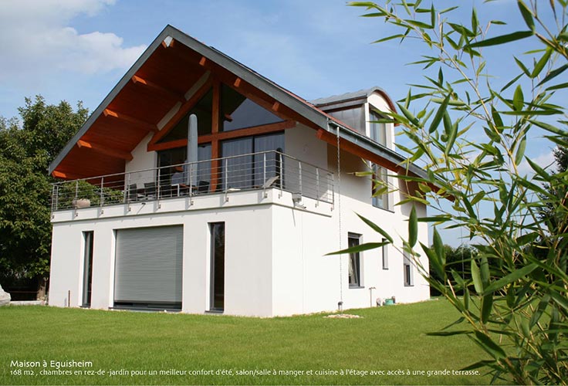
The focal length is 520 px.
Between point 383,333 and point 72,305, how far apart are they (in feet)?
32.8

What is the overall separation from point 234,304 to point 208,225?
6.52 ft

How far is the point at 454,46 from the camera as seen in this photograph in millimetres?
2275

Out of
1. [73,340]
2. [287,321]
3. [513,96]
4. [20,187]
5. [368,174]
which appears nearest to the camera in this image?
[513,96]

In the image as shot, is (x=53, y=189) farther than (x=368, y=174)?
Yes

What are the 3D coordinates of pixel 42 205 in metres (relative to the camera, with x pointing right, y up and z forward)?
(-10.12, -0.53, 21.78)

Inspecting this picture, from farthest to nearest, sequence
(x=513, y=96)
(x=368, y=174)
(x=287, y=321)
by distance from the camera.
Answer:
1. (x=287, y=321)
2. (x=368, y=174)
3. (x=513, y=96)

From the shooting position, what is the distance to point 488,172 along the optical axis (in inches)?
99.7

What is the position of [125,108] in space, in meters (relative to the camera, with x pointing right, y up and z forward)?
(-4.85, 2.58, 15.91)

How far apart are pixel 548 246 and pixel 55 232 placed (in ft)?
50.6

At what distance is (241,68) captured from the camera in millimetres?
12922

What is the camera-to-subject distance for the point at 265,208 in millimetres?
11664

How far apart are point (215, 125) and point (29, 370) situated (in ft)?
34.3

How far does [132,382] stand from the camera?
15.2ft

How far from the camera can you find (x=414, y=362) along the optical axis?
5.63 metres

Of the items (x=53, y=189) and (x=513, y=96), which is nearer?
(x=513, y=96)

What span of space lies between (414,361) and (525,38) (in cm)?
463

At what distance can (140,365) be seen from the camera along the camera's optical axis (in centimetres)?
542

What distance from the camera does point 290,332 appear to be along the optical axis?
845 cm

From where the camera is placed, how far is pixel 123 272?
1398cm

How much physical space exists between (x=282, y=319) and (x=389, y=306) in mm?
5338

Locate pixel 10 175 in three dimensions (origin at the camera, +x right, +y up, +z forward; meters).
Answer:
(-11.21, 0.71, 21.33)

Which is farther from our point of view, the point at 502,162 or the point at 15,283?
the point at 15,283
